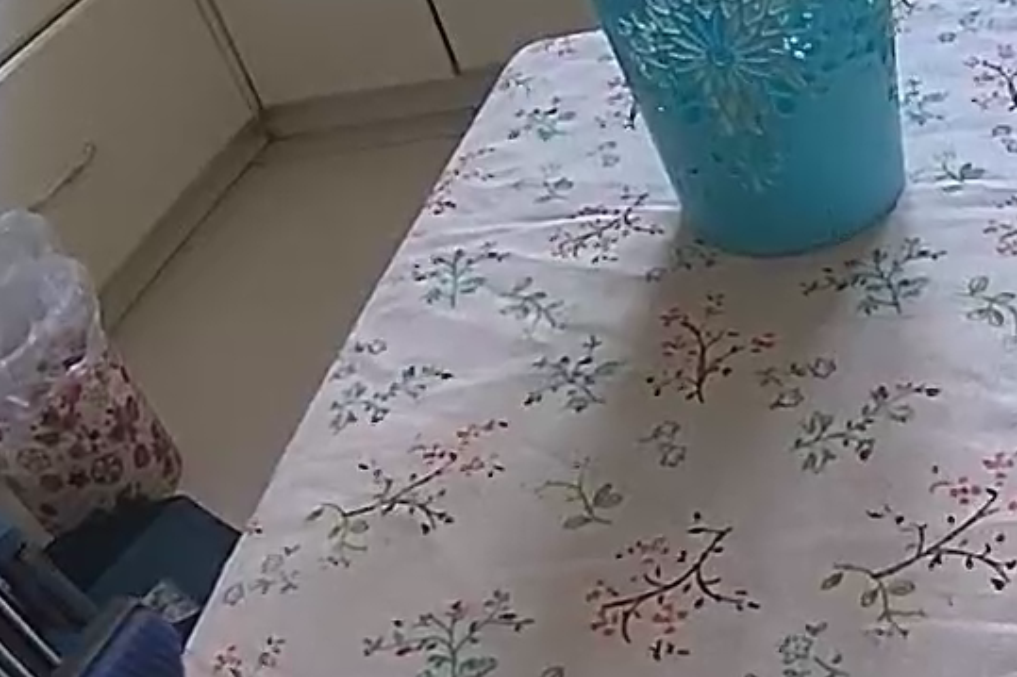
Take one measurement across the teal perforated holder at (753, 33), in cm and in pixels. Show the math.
Real size ≈ 11.1 cm
Edge pixels: (610, 45), (893, 24)
Size in pixels = √((893 - 610)² + (45 - 24)²) = 284 px
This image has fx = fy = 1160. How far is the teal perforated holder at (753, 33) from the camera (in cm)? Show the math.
Depth = focal length · real size / size in pixels = 1160 · 11.1 / 284 = 45.3 cm
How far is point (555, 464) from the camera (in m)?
0.422
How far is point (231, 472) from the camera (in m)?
1.190
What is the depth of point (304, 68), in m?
1.689
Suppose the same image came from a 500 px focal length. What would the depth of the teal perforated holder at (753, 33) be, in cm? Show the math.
Depth = focal length · real size / size in pixels = 500 · 11.1 / 284 = 19.5 cm
